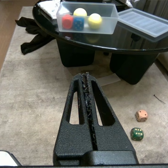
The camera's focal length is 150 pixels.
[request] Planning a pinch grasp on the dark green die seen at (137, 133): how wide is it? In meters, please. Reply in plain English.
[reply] Looks like 0.059 metres.
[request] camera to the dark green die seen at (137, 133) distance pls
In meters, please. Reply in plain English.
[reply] Roughly 0.718 metres.
